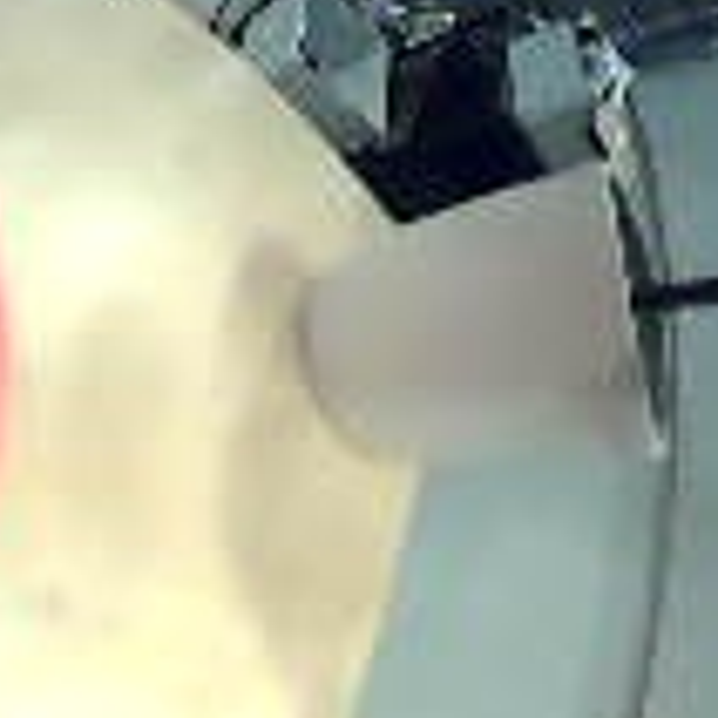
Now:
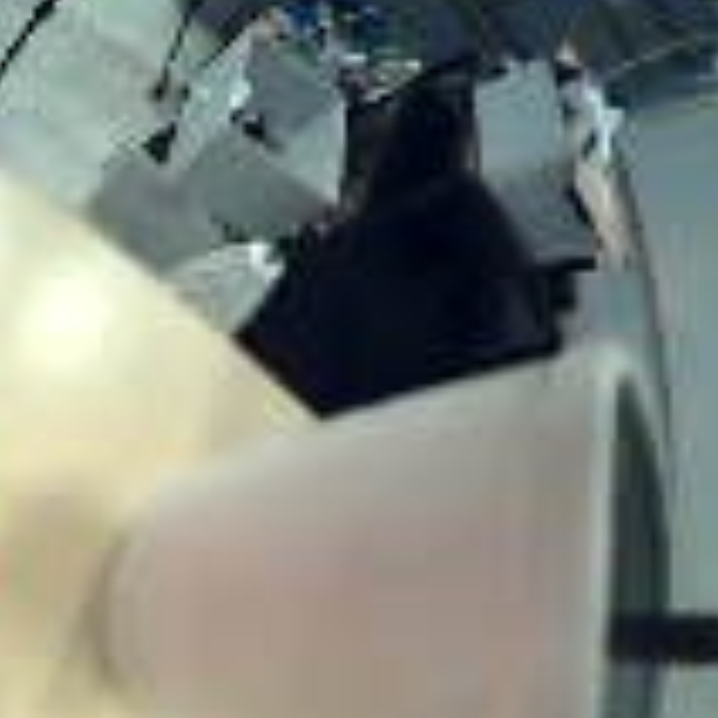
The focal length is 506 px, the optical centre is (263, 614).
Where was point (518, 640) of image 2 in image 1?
[581, 231]
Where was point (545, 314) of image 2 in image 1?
hidden
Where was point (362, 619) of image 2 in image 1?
[510, 245]
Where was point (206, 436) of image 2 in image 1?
[355, 237]
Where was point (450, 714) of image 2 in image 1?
[558, 267]
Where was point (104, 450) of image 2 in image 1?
[303, 225]
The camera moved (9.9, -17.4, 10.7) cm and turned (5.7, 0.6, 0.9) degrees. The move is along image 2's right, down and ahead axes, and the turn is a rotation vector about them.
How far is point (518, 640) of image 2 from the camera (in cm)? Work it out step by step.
Same point in image 1: (581, 231)
Lens distortion: too large to triangulate
Depth by eye ≈ 9.3 cm
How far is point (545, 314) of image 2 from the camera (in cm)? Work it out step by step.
Same point in image 1: hidden, so can't triangulate
Depth by eye ≈ 76.5 cm
